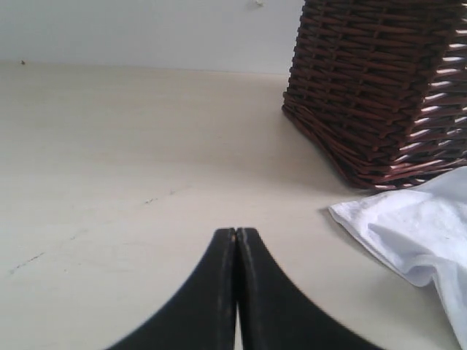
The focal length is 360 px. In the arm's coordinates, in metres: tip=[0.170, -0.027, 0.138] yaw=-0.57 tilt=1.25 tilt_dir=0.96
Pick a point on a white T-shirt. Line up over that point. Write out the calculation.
White T-shirt: pixel (416, 233)
Where the gripper would land: below the image
Gap right in the image ≈ 0.206 m
Gap up in the image ≈ 0.164 m
Image right, in the arm's axes = (cos(yaw), sin(yaw)) = (cos(-0.57), sin(-0.57)) = (0.842, -0.540)
Image up, in the arm's axes = (-sin(yaw), cos(yaw)) = (0.540, 0.842)
Move = gap right · image right + gap up · image up = 0.206 · (0.842, -0.540) + 0.164 · (0.540, 0.842) = (0.262, 0.027) m
Goal = tip + move = (0.170, -0.027) + (0.262, 0.027) = (0.432, 0.000) m
Distance to move = √(0.262² + 0.027²) = 0.263 m
Already lined up (within 0.02 m)? 0.263 ≥ 0.02, so no
